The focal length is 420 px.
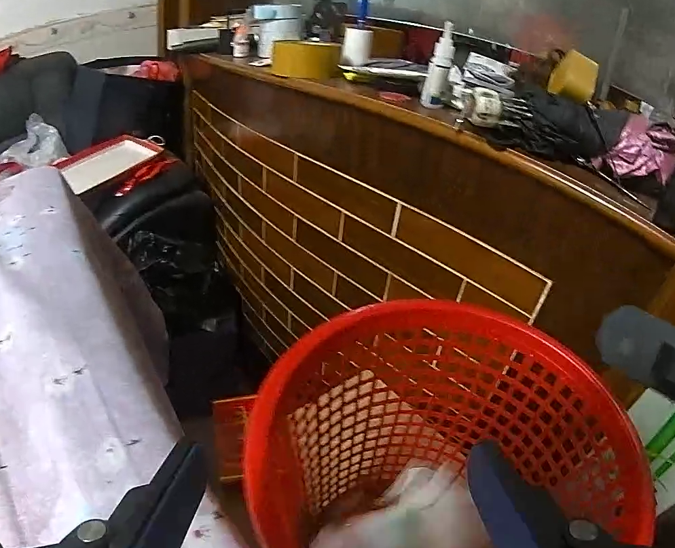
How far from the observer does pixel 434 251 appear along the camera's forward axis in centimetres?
50.2

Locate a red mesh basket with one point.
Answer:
[449,357]

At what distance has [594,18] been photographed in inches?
15.10

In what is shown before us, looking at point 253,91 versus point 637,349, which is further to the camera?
point 253,91

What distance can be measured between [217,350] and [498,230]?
0.686 meters

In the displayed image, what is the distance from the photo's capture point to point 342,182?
1.862ft

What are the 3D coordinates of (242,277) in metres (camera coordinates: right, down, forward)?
(-0.217, 0.004, 0.939)

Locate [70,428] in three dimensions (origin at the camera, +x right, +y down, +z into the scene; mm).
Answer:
(-149, 80, 185)

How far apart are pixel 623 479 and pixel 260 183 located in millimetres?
692

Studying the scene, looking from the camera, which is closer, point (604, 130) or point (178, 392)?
point (604, 130)

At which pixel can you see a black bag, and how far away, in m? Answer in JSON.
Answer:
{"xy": [177, 276], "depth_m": 0.854}

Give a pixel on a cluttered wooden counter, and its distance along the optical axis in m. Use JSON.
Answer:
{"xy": [408, 154], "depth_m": 0.469}

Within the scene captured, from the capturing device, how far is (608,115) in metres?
0.340

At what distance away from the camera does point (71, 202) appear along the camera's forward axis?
41.5cm

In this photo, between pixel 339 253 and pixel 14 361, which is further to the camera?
pixel 339 253

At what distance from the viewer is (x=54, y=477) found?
16.2 centimetres

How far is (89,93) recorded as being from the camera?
0.924m

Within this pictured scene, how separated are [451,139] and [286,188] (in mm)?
329

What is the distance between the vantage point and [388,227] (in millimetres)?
541

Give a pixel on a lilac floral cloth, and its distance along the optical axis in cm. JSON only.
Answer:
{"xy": [1, 425], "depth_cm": 17.9}

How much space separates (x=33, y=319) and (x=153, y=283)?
2.006 feet
